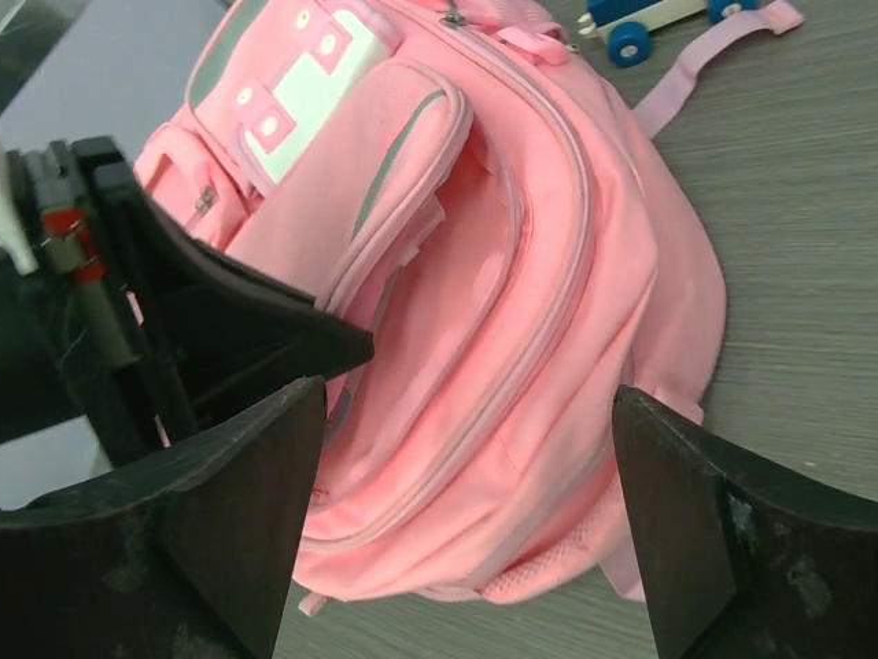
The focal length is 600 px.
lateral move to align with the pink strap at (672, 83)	right by 13 cm
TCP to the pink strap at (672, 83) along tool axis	28 cm
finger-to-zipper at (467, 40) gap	21 cm
